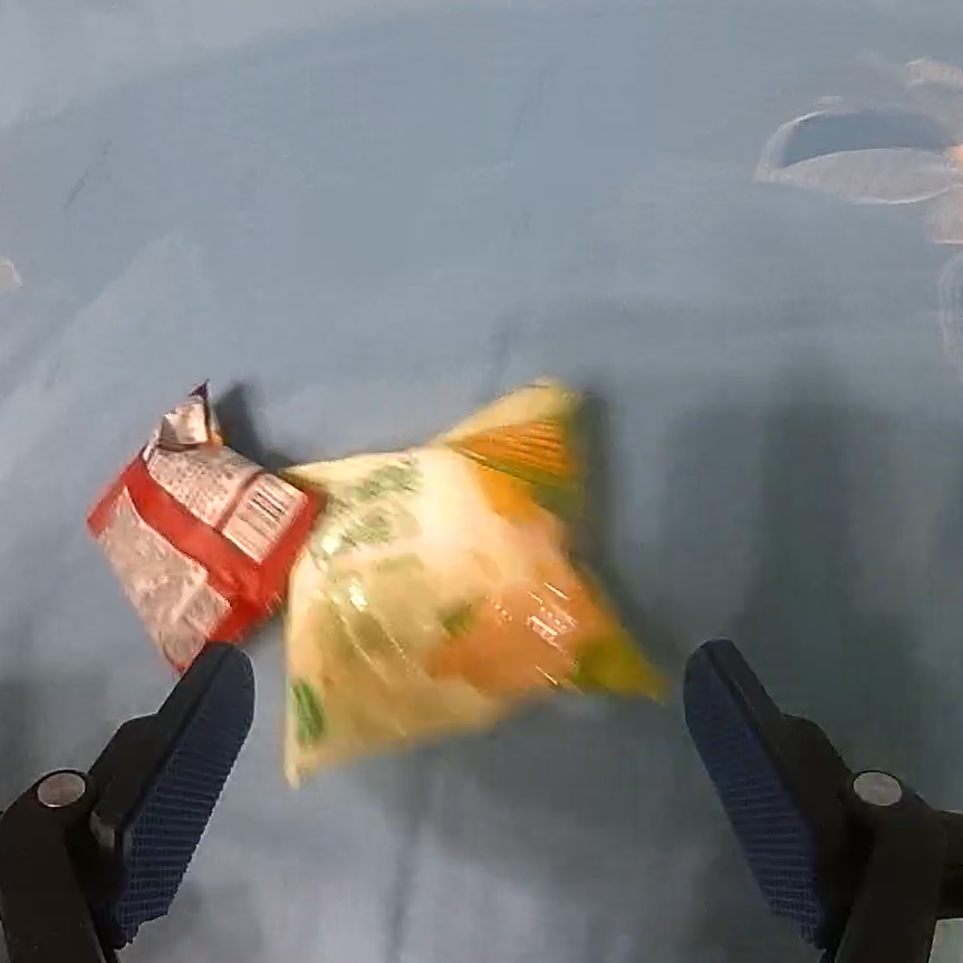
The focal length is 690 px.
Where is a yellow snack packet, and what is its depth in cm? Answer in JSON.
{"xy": [454, 583], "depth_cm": 14.1}
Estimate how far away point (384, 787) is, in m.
0.15
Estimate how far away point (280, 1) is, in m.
0.34
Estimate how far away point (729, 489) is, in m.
0.17
